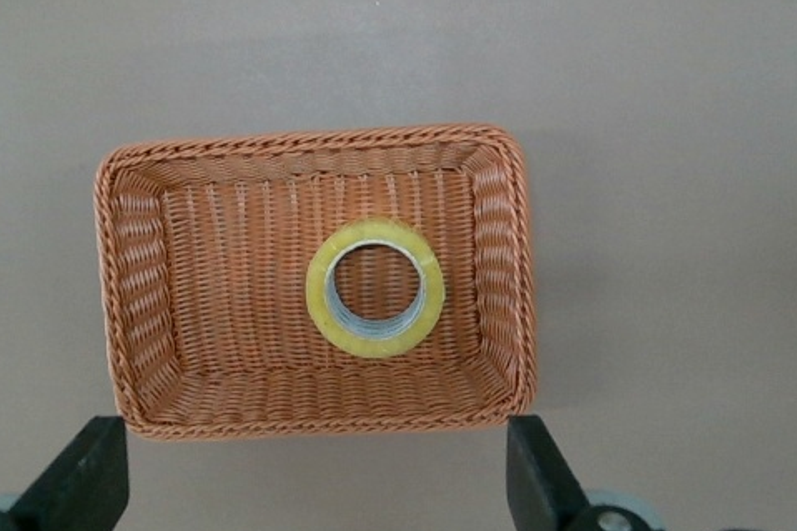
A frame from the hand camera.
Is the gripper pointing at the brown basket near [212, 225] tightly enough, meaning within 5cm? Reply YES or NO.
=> NO
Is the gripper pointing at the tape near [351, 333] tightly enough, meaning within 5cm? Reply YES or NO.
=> NO
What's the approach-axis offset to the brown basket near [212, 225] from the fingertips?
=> Around 40.3cm
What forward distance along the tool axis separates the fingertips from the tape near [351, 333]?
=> Around 35.0cm
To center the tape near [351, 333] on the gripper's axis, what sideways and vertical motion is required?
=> 0.3cm right / 8.7cm down
